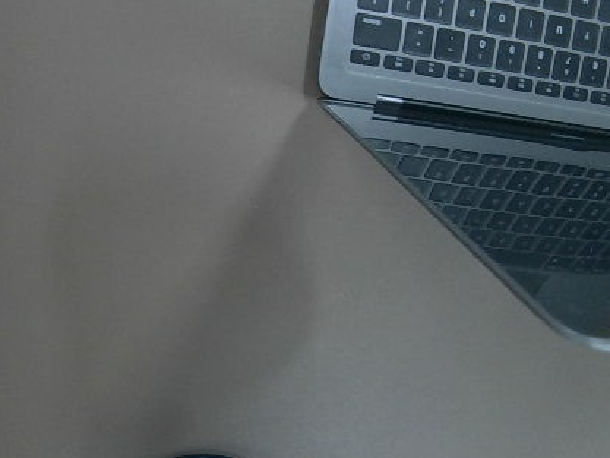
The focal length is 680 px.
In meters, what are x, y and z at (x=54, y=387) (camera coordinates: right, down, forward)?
(-0.124, 0.079, 0.332)

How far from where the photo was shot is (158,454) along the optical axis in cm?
35.7

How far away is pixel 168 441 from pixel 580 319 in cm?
24.0

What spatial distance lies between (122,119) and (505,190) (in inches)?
7.03

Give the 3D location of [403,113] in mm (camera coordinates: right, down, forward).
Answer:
(52, -62, 366)

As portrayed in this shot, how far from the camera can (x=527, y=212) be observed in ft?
0.850

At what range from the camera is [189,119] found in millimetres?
335

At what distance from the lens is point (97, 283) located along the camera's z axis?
332 mm

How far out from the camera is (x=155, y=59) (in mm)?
325

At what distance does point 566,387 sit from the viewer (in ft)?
1.460

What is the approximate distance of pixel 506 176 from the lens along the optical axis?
30.1cm

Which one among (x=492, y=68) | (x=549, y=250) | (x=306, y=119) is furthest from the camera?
(x=492, y=68)

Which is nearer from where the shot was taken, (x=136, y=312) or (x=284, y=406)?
(x=136, y=312)

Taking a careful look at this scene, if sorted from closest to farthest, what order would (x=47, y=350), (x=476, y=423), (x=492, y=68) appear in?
1. (x=47, y=350)
2. (x=492, y=68)
3. (x=476, y=423)

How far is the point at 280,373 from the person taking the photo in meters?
0.374

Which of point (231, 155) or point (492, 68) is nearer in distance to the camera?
point (231, 155)

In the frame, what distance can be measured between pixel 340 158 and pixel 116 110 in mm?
120

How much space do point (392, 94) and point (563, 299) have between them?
0.193 m

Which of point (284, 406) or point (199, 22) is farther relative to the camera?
point (284, 406)

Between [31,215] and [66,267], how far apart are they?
30mm

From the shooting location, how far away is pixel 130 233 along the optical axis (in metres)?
0.334

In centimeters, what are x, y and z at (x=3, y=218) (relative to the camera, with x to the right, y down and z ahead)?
(-14.2, -0.5, 31.2)

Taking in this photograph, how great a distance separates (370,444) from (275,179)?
0.165m
